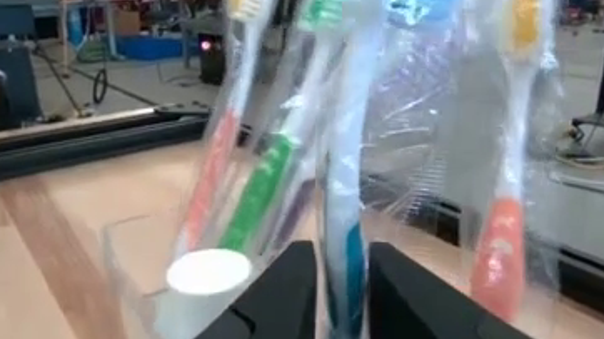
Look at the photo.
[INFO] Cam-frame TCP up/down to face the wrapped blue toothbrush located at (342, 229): Up.
